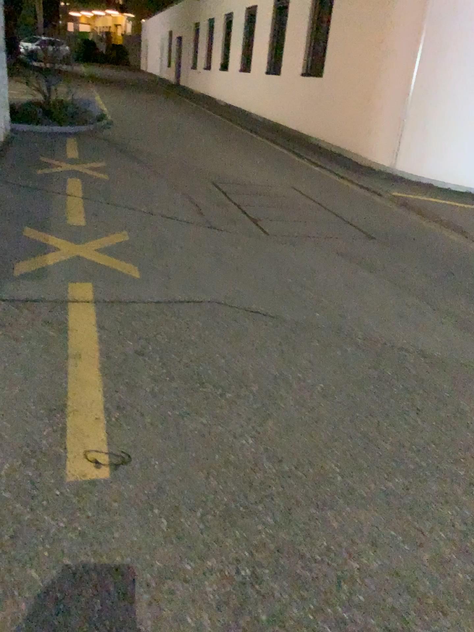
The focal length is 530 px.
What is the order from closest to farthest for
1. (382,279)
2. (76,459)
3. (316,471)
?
1. (76,459)
2. (316,471)
3. (382,279)

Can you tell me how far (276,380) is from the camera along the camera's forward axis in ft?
8.75

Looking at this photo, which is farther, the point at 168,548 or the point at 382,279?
the point at 382,279

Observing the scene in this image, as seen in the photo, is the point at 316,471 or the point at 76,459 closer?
the point at 76,459

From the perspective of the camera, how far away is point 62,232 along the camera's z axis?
4.22 m

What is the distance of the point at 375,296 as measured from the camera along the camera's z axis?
3.92 m

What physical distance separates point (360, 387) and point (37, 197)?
3.66m

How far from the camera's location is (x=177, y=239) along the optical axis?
14.5ft

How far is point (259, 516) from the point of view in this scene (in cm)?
183

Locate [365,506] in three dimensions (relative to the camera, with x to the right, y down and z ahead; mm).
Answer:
(477, 727, 1938)

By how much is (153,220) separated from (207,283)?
4.69 ft

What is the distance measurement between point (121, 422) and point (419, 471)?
1254mm

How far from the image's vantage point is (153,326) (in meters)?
3.01

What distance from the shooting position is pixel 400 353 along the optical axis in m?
3.15

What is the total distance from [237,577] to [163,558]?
24 centimetres

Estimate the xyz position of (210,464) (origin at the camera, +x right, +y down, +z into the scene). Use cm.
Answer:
(-10, 60, 204)

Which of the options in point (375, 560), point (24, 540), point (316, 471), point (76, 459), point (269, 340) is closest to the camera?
point (24, 540)

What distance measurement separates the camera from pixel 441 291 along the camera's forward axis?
4.24 metres

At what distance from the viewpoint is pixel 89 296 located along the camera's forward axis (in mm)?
3232

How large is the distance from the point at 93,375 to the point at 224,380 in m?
0.63

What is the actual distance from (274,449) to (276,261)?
233 cm

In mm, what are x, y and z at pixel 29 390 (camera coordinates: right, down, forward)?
(-904, 355, 2301)

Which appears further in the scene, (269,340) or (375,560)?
(269,340)
